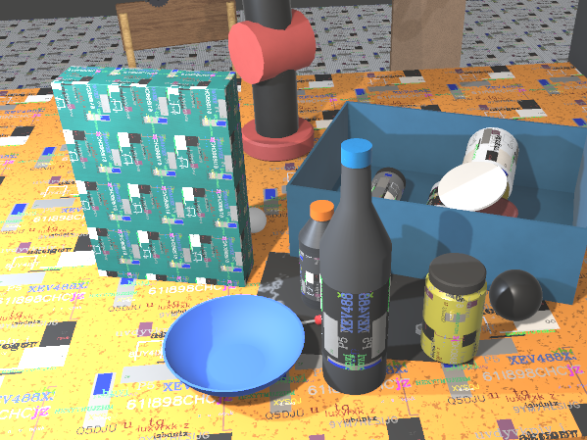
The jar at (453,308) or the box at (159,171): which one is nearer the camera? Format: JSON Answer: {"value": "jar"}
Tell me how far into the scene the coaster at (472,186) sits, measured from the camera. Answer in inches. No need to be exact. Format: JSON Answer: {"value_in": 38}
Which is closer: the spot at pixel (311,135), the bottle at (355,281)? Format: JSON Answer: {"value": "bottle at (355,281)"}
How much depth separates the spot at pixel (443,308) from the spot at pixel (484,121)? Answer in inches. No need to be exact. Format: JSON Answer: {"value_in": 14}
